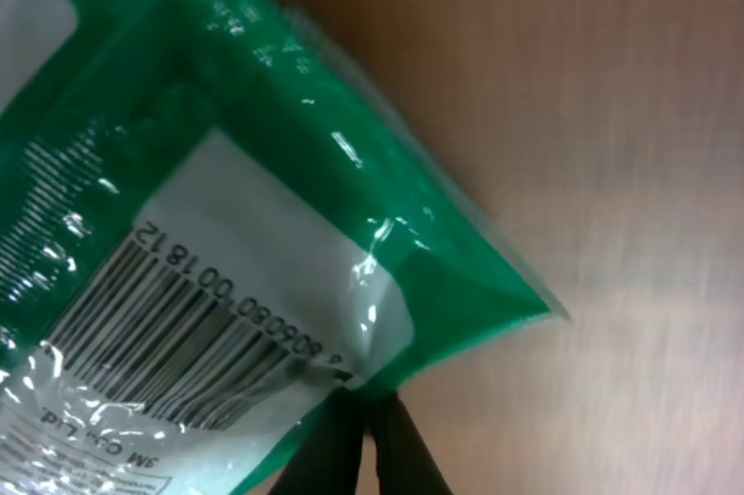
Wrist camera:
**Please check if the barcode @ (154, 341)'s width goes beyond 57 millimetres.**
No.

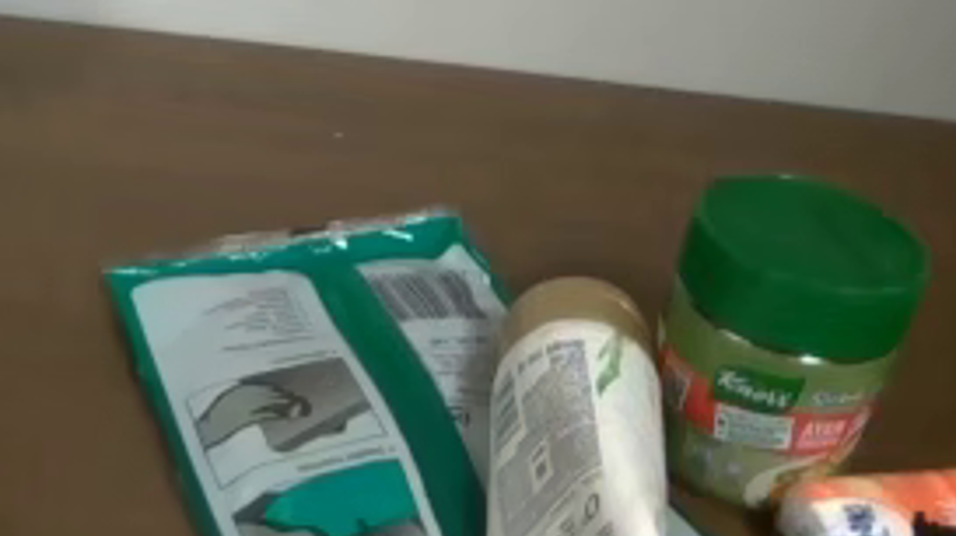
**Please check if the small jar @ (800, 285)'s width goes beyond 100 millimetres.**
No.

